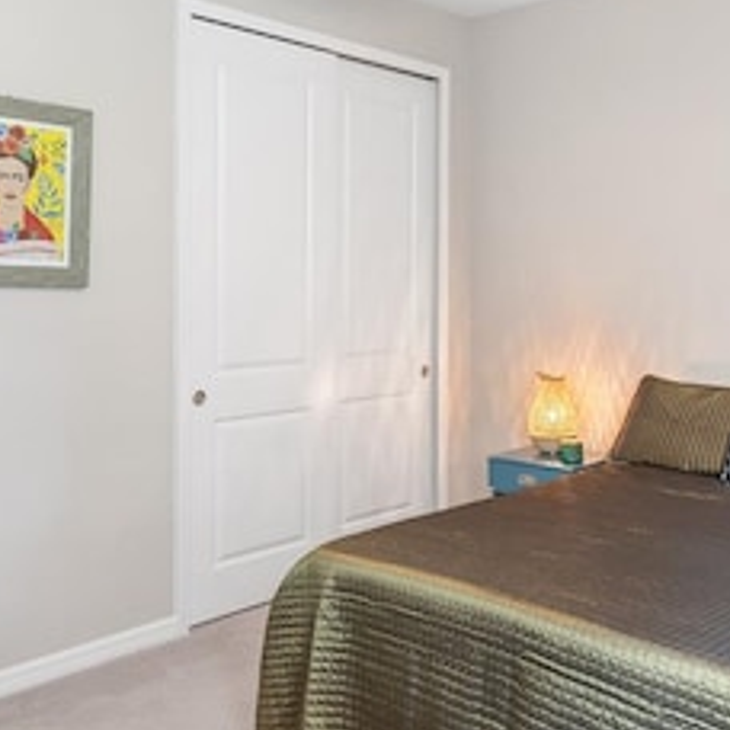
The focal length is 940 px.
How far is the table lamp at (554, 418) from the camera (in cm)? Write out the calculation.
Opposite edges: (546, 372), (557, 464)
Physical size: about 37.7 cm
Size in the image = sqrt((557 - 546)^2 + (464 - 372)^2) = 93 px
Distance = focal length * physical size / size in the image = 940 * 37.7 / 93 = 381.1 cm
